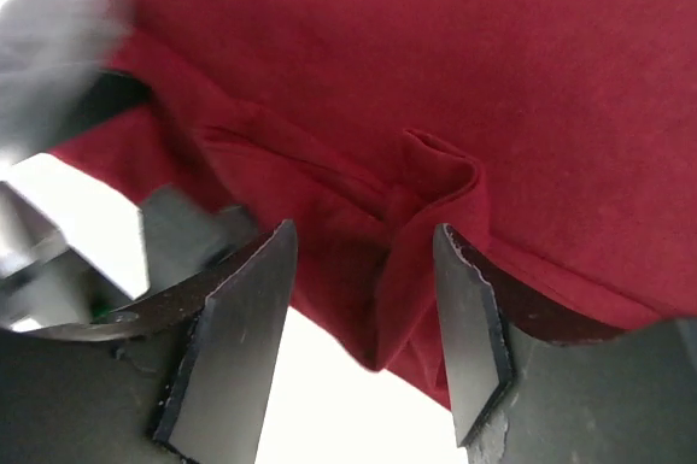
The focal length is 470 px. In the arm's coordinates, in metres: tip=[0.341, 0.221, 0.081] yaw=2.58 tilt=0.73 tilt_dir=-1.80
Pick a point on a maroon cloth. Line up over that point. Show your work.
Maroon cloth: pixel (526, 66)
Where the gripper would land: (403, 196)
Error right in the picture ≈ 0.046 m
Error up in the picture ≈ 0.053 m
Picture right, in the arm's axes = (cos(yaw), sin(yaw)) = (cos(2.58), sin(2.58)) = (-0.846, 0.533)
Picture up, in the arm's axes = (-sin(yaw), cos(yaw)) = (-0.533, -0.846)
Move = error right · picture right + error up · picture up = 0.046 · (-0.846, 0.533) + 0.053 · (-0.533, -0.846) = (-0.067, -0.020) m
New position = tip + move = (0.341, 0.221) + (-0.067, -0.020) = (0.274, 0.201) m
Distance to move = √((-0.067)² + (-0.020)²) = 0.070 m
Lined up before moving (within 0.02 m)? 0.070 ≥ 0.02, so no
